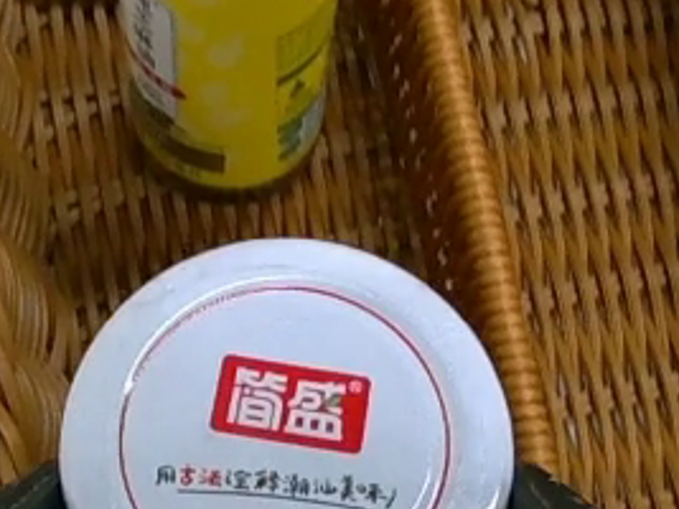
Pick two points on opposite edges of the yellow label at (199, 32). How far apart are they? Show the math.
Actual size ≈ 3.8 cm
Edges: (124, 32), (332, 34)
Size in pixels = √((332 - 124)² + (34 - 32)²) = 208 px
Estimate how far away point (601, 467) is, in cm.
23.4
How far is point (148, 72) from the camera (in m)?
0.188
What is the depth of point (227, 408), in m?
0.130
